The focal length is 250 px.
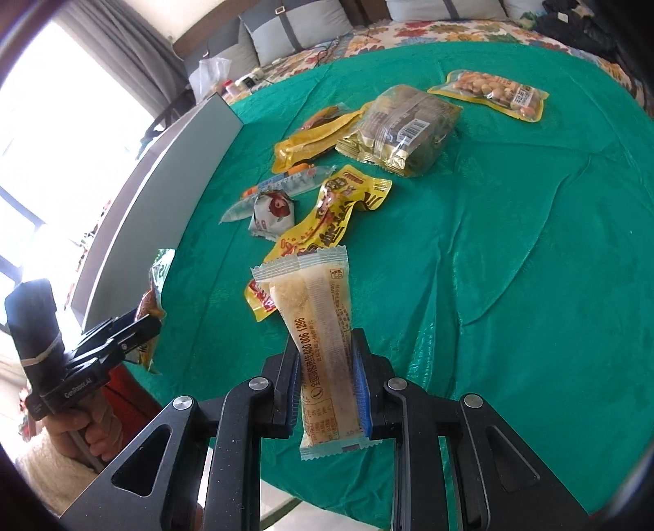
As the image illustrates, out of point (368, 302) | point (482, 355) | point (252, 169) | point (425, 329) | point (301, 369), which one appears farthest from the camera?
point (252, 169)

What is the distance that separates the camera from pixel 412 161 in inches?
6.67

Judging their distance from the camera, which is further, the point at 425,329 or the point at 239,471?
the point at 425,329

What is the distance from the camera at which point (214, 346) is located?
0.219m

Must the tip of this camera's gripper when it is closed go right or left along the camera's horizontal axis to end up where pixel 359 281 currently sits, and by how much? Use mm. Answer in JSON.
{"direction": "right", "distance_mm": 25}

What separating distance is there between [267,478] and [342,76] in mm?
571

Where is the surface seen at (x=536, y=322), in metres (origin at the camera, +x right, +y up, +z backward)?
(0.133, -0.033, -0.113)

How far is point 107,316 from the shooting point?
9.09 inches

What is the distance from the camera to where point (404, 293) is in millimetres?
164

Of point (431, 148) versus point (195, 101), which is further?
point (195, 101)

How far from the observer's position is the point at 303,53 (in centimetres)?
84.2

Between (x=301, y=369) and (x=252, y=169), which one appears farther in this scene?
(x=252, y=169)

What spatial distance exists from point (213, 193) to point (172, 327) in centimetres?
21.1

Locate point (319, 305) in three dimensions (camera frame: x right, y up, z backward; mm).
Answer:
(-2, -14, -104)

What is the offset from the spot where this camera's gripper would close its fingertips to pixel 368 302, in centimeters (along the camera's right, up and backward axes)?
(3.0, 1.4, -4.4)

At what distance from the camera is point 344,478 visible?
124mm

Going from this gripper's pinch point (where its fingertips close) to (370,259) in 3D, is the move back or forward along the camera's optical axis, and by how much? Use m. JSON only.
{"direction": "forward", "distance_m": 0.058}

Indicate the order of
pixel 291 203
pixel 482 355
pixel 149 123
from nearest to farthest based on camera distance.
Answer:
pixel 482 355, pixel 291 203, pixel 149 123

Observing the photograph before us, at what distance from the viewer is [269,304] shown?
200 mm

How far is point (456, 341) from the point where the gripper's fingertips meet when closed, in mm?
81

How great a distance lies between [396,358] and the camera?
148 mm

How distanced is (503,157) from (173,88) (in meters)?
2.117

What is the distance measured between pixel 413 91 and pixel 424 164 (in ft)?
0.253

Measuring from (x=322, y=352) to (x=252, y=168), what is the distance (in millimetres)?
311

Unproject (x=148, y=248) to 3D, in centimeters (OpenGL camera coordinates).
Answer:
(-24.4, 3.1, -29.1)

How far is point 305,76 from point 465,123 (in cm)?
42.2

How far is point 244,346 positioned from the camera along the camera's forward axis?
0.203m
